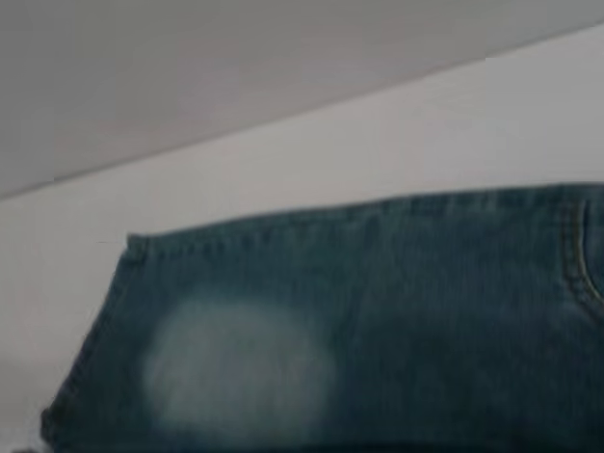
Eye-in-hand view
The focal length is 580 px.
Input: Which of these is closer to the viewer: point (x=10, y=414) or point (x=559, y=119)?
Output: Of point (x=10, y=414) and point (x=559, y=119), the shallower in depth is point (x=559, y=119).
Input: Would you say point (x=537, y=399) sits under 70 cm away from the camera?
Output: yes
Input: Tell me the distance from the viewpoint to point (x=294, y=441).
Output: The photo places point (x=294, y=441) at a depth of 34.2 cm.
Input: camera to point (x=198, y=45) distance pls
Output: From where the picture was taken, point (x=198, y=45) is about 43.5 cm away.
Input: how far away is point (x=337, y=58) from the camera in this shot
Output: The photo places point (x=337, y=58) at a depth of 42.2 cm.
